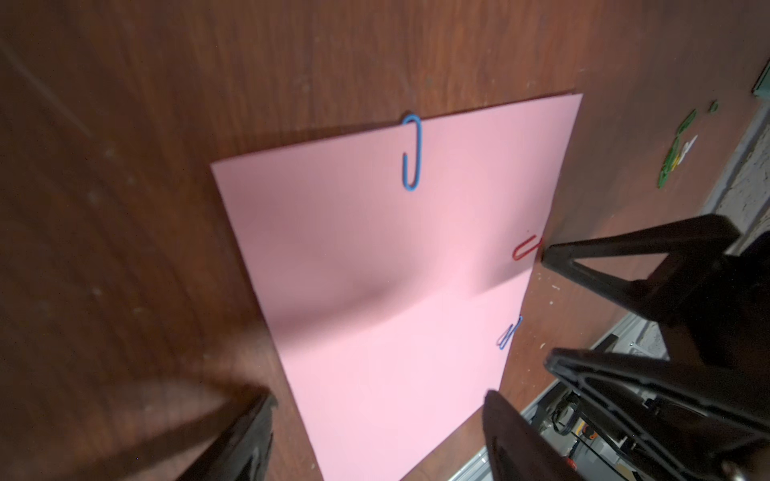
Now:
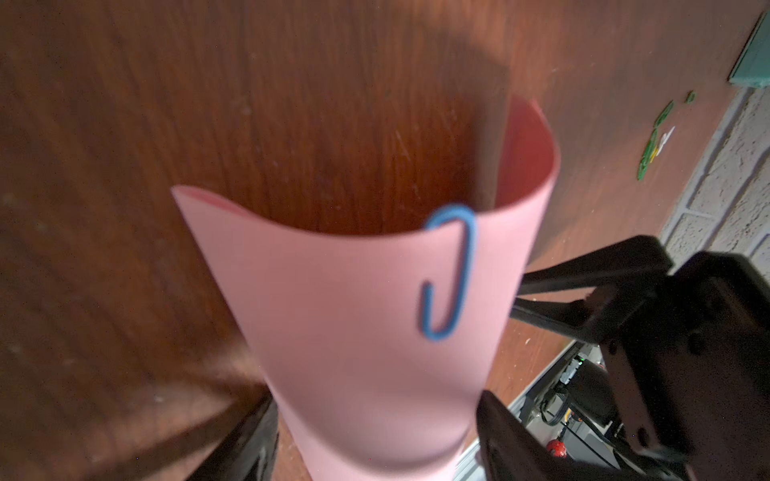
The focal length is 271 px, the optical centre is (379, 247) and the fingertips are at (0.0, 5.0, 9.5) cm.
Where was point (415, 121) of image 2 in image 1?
[450, 109]
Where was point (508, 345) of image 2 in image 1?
[523, 348]
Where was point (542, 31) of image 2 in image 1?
[571, 32]
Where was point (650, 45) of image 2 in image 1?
[675, 51]
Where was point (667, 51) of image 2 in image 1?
[692, 59]
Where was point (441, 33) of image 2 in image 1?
[479, 28]
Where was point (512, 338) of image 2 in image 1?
[527, 341]
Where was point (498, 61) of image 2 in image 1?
[529, 57]
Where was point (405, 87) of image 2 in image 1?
[444, 77]
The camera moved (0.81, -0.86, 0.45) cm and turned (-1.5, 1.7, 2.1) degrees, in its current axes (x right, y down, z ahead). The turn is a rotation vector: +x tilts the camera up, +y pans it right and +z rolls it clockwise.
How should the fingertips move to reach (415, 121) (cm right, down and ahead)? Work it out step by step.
Same point in image 1: (450, 109)
Lens distortion: small
Corrected for the turn = (450, 109) rotated by (1.5, -1.7, -2.1) degrees = (437, 99)
Parallax in x = 437 - 415 = 22 px
Pixels from centre = 437 - 379 = 58 px
Depth = (focal length * move right - pixels from centre * move ahead) / parallax = (271 * 0.81 - 58 * 0.45) / 22 = (219.51 - 26.1) / 22 = 193.41 / 22 = 8.8 cm
Right of the camera ≈ 1.2 cm
Down from the camera ≈ -3.9 cm
Offset = (right, down, depth) - fingertips = (1.2, -3.9, 8.8) - (0.0, 5.0, 9.5) = (1.2, -8.9, -0.7) cm
Between the fingers? no
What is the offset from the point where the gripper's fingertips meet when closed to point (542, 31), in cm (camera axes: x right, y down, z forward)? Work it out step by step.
Same point in image 1: (571, 32)
Lens distortion: small, but non-square pixels can throw off triangulation
Depth ≈ 9.9 cm
Right of the camera ≈ 6.0 cm
Down from the camera ≈ -7.4 cm
Offset = (right, down, depth) - fingertips = (6.0, -7.4, 9.9) - (0.0, 5.0, 9.5) = (6.0, -12.4, 0.4) cm
Between the fingers? no
